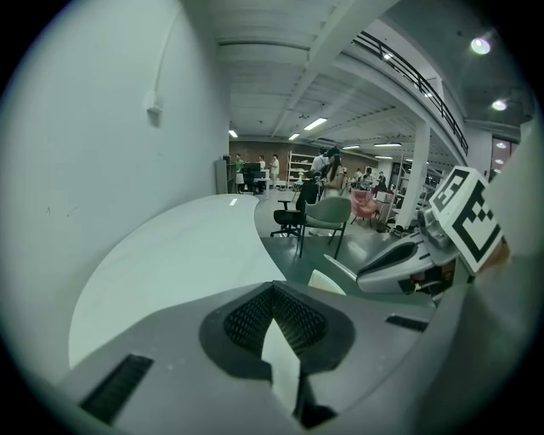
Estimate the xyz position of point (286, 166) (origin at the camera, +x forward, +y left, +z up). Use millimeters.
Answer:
(4888, -582, 2068)

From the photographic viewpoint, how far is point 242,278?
28.9cm

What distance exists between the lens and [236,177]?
222.2 cm

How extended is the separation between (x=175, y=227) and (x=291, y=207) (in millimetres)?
3493

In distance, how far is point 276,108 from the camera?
9.261ft

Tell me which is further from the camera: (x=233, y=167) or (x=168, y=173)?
(x=233, y=167)

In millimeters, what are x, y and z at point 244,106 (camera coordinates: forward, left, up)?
(2662, 700, 2912)

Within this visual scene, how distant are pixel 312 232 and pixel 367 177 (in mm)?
3345

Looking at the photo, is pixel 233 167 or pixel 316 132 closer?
pixel 233 167

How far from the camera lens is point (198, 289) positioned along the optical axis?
0.798 feet

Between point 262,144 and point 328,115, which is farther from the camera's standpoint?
point 262,144

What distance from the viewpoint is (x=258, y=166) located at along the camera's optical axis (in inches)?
158.65

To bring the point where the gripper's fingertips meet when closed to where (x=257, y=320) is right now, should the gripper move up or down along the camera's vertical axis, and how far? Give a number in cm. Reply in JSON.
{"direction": "down", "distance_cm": 2.0}

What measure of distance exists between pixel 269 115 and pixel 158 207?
4119 mm

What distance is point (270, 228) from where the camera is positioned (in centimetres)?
242.7

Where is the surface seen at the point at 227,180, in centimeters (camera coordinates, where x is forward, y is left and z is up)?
(162.3, 58.6, 50.9)

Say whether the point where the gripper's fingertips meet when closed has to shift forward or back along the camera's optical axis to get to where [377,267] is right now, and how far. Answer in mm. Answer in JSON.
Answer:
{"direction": "forward", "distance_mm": 22}

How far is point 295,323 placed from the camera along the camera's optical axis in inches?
2.85

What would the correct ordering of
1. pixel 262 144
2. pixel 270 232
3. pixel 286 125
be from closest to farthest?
pixel 270 232, pixel 286 125, pixel 262 144

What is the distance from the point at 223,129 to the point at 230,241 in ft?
6.728

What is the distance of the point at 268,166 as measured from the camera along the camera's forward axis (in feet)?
16.258

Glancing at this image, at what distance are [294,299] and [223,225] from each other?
0.495 meters

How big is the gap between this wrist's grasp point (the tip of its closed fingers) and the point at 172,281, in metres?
0.296

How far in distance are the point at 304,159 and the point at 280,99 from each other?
8.788ft

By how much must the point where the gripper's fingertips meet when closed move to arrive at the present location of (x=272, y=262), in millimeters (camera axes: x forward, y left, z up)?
(239, 5, -69)

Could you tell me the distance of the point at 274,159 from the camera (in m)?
4.631

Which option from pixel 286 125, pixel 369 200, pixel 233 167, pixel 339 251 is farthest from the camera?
pixel 286 125
